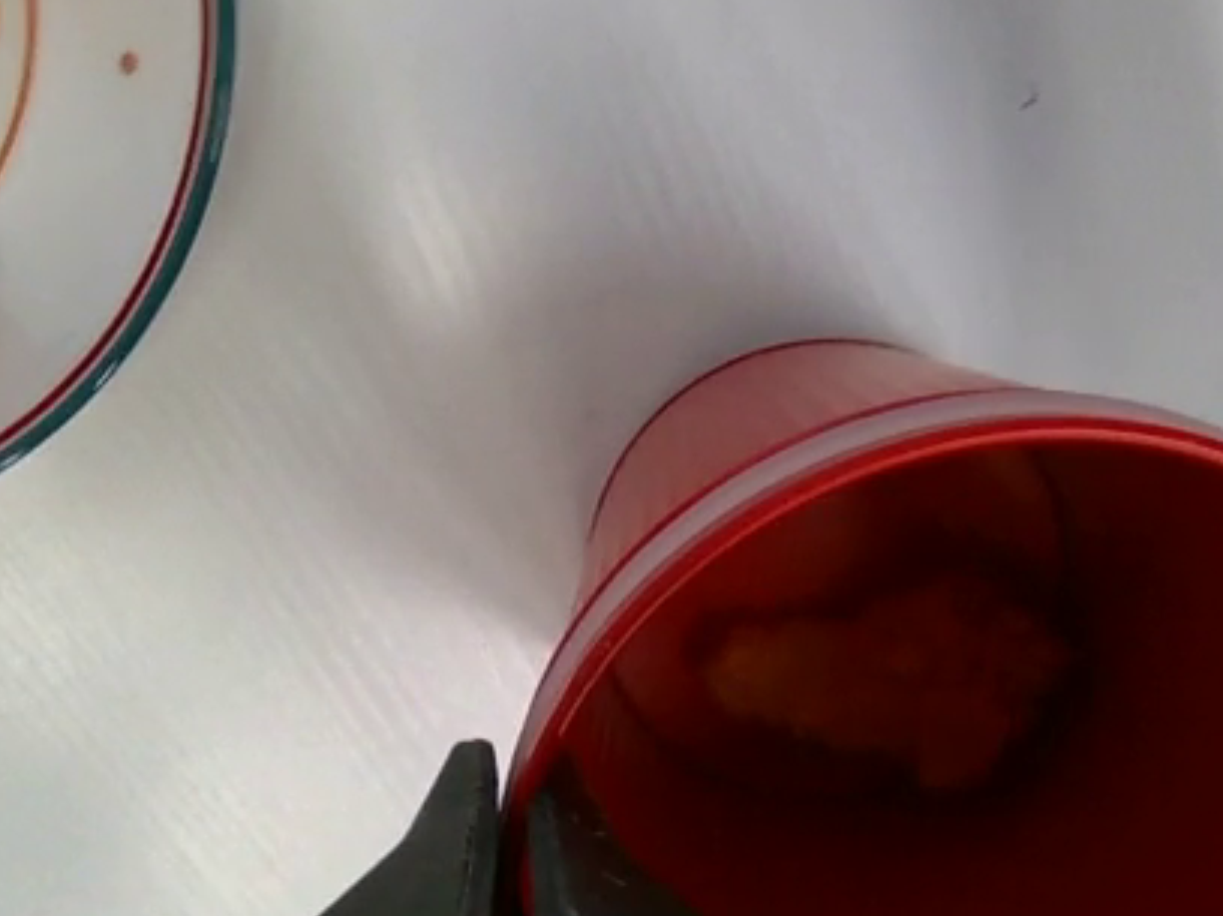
The food seen at (945, 665), length end to end, in centimeters? Answer in JSON.
Answer:
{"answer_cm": 5.5}
Does the food seen at (945, 665) have a width larger than 8.8 centimetres? Answer in JSON.
Answer:
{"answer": false}
For the log: distance between the plate seen at (4, 91) and the food seen at (945, 665), in centimeters? Answer in JSON.
Answer:
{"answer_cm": 21.0}
